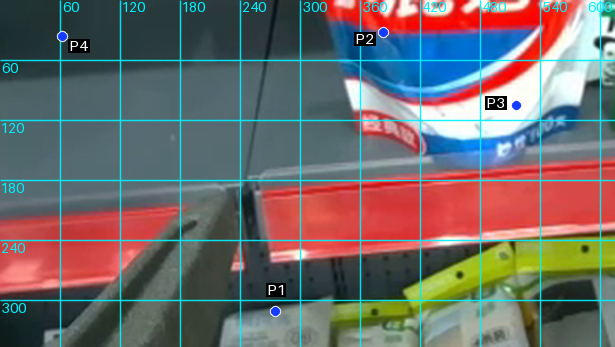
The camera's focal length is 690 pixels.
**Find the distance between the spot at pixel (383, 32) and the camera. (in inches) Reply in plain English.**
Around 13.7 in.

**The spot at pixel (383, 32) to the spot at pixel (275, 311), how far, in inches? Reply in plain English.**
The distance is about 22.3 in.

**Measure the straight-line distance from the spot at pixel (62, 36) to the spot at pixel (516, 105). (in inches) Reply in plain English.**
Roughly 14.1 in in a straight line.

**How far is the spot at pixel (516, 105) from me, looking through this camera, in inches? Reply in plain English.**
The spot at pixel (516, 105) sits about 14.1 in away.

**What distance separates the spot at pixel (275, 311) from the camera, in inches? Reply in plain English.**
Approximately 33.6 in.

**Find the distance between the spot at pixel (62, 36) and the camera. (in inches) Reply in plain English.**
Roughly 22.1 in.

